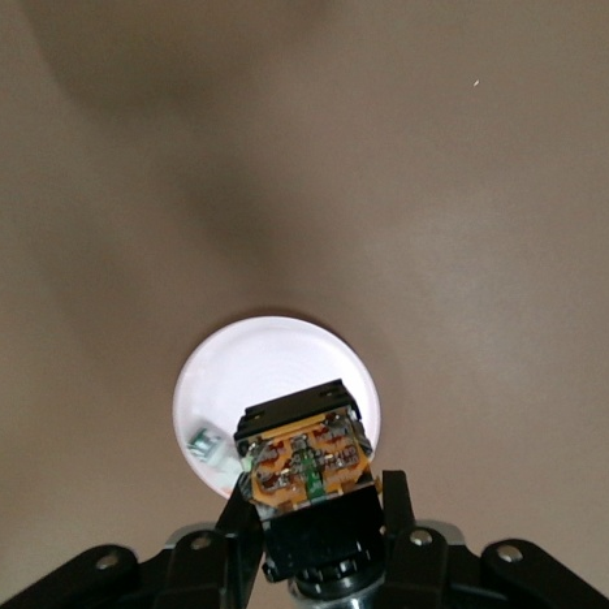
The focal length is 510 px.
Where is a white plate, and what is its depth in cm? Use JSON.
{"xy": [262, 358], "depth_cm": 46.0}
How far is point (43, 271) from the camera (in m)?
0.46
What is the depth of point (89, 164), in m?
0.44
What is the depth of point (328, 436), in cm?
14.2
